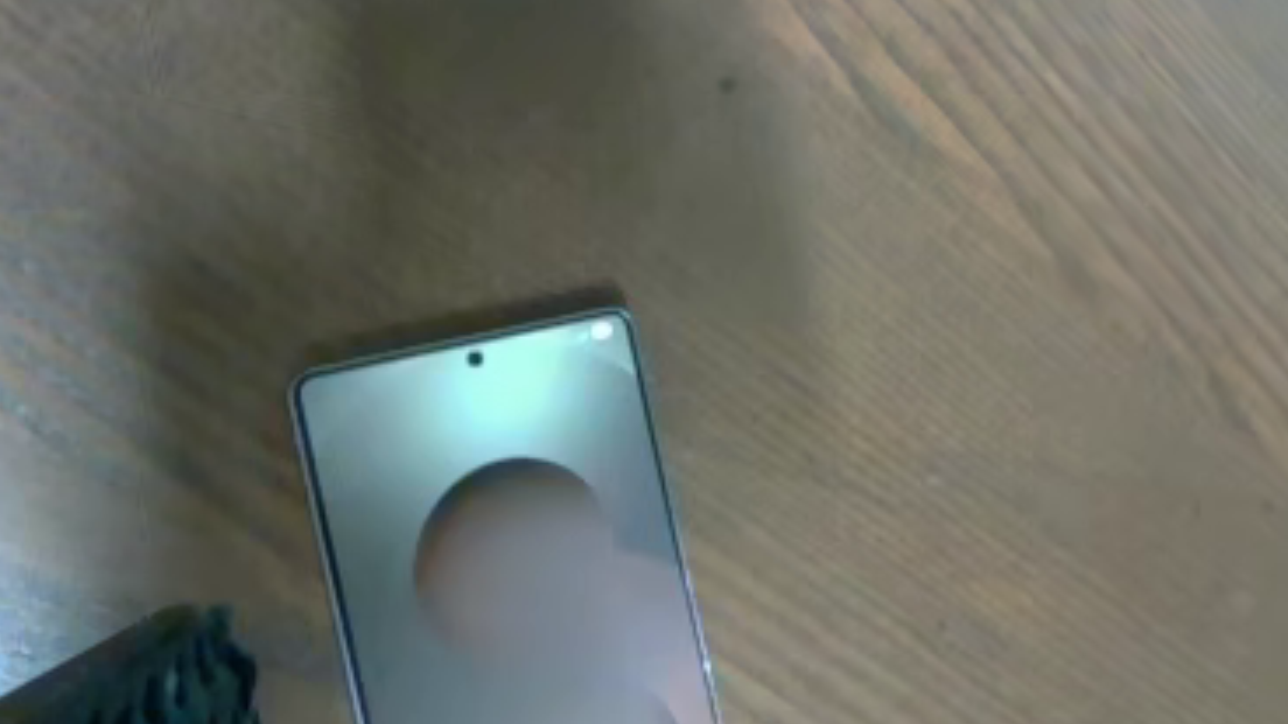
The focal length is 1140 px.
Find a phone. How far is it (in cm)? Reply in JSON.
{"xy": [516, 613], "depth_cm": 25.5}
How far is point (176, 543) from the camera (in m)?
0.222
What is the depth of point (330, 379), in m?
0.236
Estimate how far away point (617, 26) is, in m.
0.291
